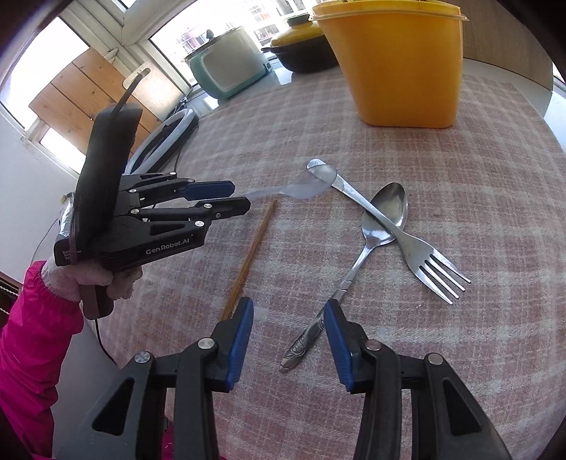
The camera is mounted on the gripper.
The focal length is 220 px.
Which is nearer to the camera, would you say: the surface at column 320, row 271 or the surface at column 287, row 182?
surface at column 320, row 271

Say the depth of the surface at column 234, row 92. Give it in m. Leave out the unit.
0.392

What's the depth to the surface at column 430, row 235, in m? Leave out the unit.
0.137

